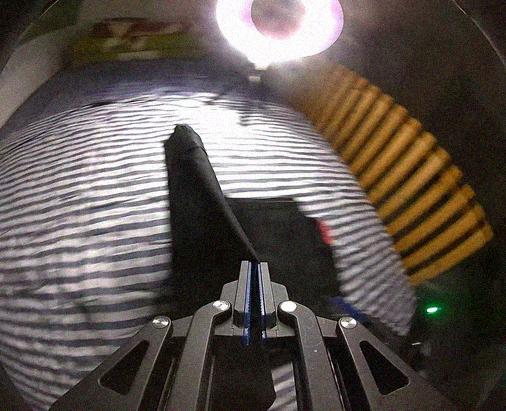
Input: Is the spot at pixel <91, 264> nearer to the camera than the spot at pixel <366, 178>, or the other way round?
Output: spot at pixel <91, 264>
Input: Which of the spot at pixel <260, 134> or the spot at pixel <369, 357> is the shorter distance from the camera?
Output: spot at pixel <369, 357>
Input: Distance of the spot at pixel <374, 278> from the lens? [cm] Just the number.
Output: 34.7
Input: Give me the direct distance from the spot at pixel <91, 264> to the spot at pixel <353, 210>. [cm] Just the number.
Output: 54.0
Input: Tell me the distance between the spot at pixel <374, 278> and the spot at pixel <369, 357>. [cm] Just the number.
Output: 38.0
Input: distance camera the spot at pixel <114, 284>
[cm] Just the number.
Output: 19.2
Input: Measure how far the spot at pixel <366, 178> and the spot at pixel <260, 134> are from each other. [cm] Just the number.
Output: 33.6
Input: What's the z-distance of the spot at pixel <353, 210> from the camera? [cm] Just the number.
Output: 44.4
